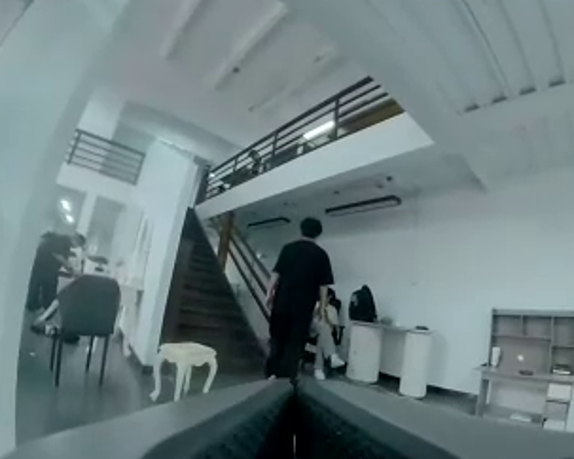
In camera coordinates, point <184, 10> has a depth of 4.73 metres.
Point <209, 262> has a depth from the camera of 4.78 metres.
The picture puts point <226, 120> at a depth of 7.11 metres.
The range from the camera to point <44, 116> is 0.49 metres.
